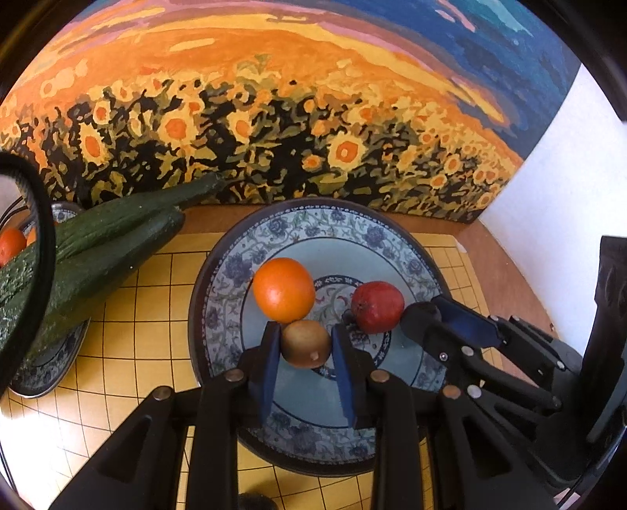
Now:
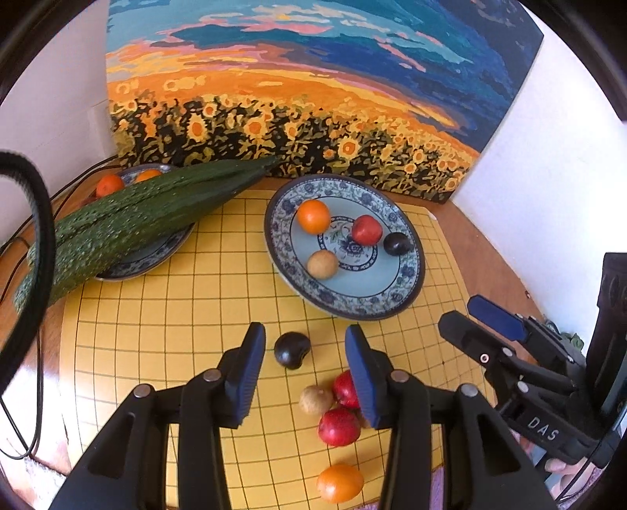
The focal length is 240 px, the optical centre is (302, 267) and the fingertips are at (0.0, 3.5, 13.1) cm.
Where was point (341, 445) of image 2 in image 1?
out of view
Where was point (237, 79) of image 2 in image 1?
[133, 49]
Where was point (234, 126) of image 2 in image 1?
[143, 131]
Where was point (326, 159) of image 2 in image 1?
[307, 171]
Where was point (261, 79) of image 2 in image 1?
[174, 39]
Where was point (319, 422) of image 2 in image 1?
out of view
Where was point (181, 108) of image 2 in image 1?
[65, 119]
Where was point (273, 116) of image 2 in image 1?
[204, 104]
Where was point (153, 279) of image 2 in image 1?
[63, 393]
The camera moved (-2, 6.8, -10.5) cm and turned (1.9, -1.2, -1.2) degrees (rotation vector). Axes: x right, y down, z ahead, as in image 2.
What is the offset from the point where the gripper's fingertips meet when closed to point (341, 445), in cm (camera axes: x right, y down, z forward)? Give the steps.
In image 1: out of view, so can't triangulate
Estimated depth ≈ 13.7 cm
Right of the camera ≈ 2.8 cm
Down from the camera ≈ 12.8 cm
From the fingertips = (right, down, depth) - fingertips = (2.8, 12.8, 13.7) - (0.0, 3.5, 13.1) = (2.8, 9.3, 0.6) cm
Would closing now pinch that exact spot? no
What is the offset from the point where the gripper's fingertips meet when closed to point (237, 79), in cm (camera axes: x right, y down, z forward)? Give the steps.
In image 1: (133, 49)
Lens distortion: too large to triangulate
Estimated depth ≈ 16.8 cm
Right of the camera ≈ -6.2 cm
Down from the camera ≈ -17.7 cm
From the fingertips = (right, down, depth) - fingertips = (-6.2, -17.7, 16.8) - (0.0, 3.5, 13.1) = (-6.2, -21.2, 3.7) cm
Would closing now pinch that exact spot? no
